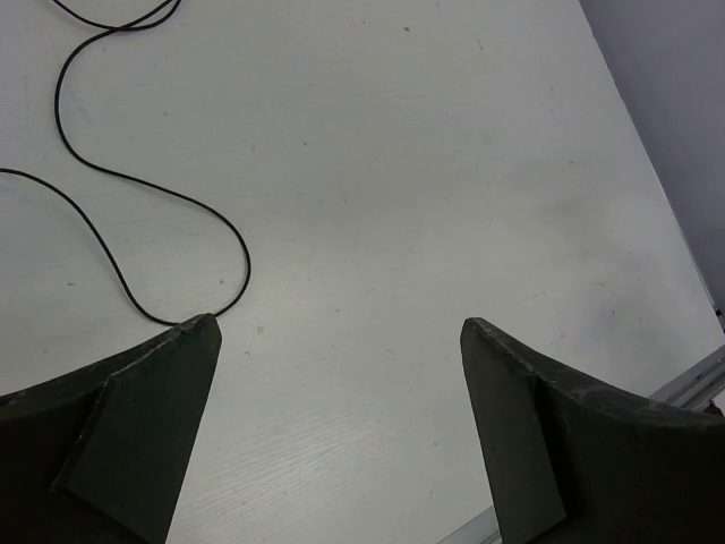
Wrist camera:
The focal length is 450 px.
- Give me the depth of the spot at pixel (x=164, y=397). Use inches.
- 4.4 in
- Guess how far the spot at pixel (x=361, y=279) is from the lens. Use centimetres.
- 38.2 cm
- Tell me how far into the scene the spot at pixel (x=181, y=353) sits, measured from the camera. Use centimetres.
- 12.2 cm
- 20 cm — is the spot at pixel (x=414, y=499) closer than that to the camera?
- no
